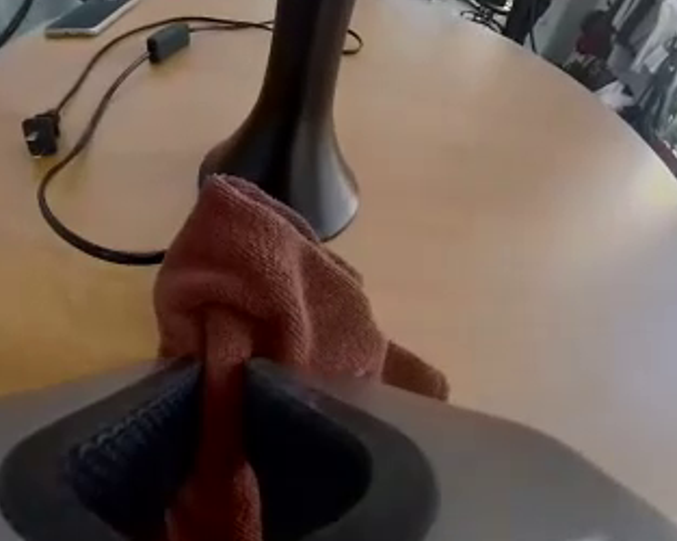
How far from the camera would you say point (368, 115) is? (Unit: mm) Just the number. 261
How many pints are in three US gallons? 24 pints
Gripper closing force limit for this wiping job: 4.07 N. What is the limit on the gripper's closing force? The closing force limit is 4.07 N.
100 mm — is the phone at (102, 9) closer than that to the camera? no
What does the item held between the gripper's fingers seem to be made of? It seems to be made of a soft, textured fabric like terry or microfiber.
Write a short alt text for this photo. A gripper holds a reddish-brown cloth beside a dark stand with a black cord on a round table.
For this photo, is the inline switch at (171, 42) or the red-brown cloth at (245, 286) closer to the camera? red-brown cloth
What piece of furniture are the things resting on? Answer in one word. Table
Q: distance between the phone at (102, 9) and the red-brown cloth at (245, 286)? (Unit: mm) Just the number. 455
